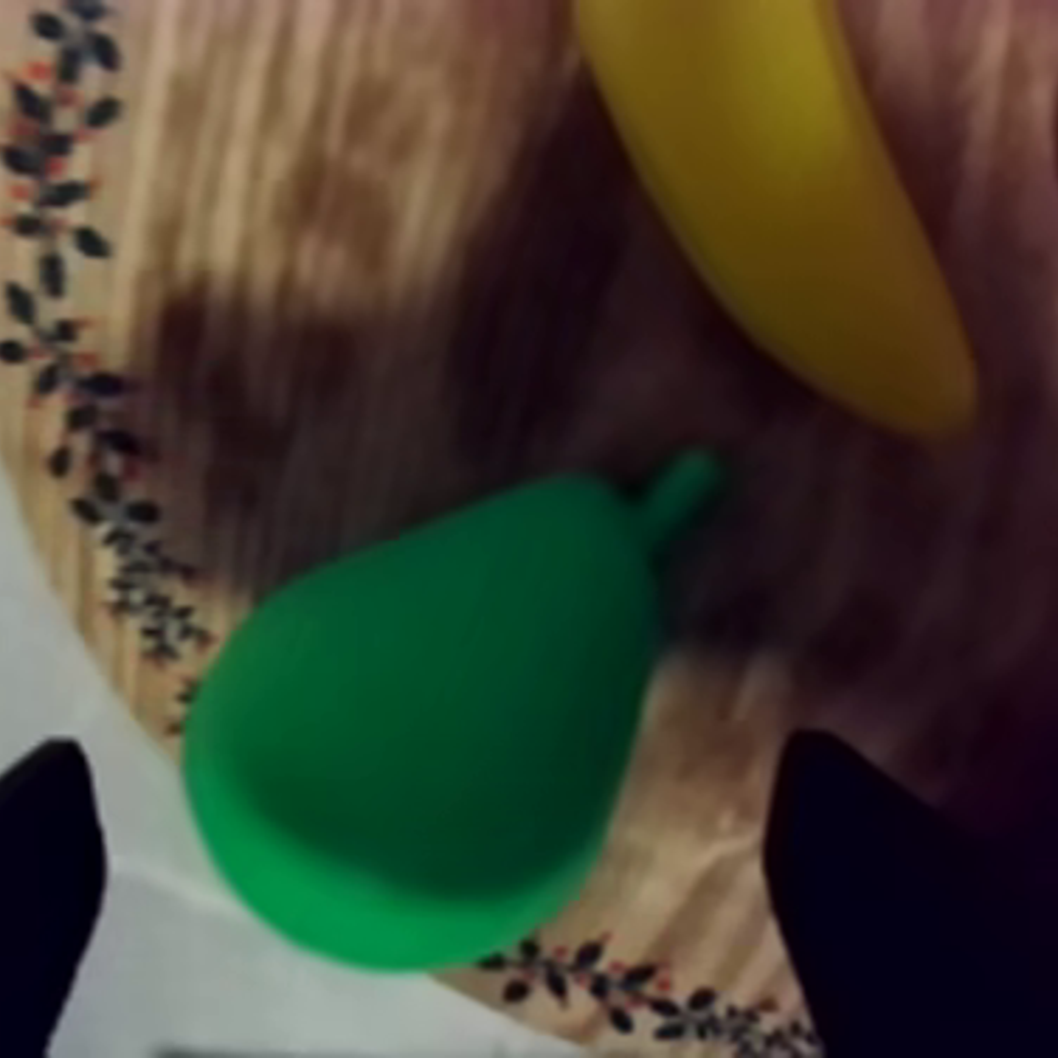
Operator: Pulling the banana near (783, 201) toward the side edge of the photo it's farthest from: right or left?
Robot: left
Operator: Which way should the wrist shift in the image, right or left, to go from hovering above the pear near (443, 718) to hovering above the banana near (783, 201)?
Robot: right
